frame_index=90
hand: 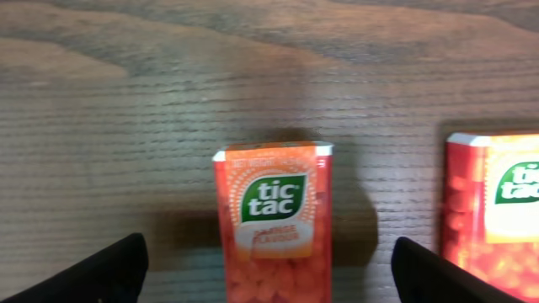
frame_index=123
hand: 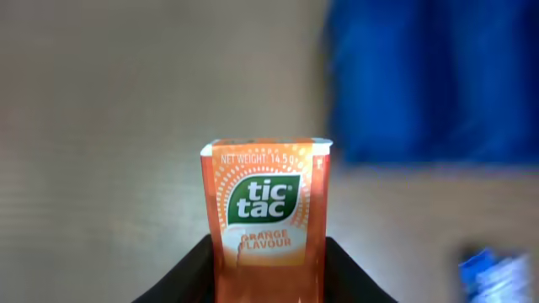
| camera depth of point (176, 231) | 25.3 centimeters |
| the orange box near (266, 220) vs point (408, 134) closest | the orange box near (266, 220) |
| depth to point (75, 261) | 24.9 centimeters |
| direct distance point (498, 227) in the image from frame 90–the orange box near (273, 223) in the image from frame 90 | 7.6 centimeters |
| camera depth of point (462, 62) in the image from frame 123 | 25.0 centimeters |
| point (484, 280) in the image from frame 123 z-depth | 24.8 centimeters |
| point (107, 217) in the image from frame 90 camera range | 10.1 centimeters |
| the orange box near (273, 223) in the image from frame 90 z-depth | 8.8 centimeters |
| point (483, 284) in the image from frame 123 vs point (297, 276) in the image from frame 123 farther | point (483, 284) in the image from frame 123 |
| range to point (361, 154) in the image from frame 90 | 9.8 centimeters |
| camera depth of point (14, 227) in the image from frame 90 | 10.1 centimeters |
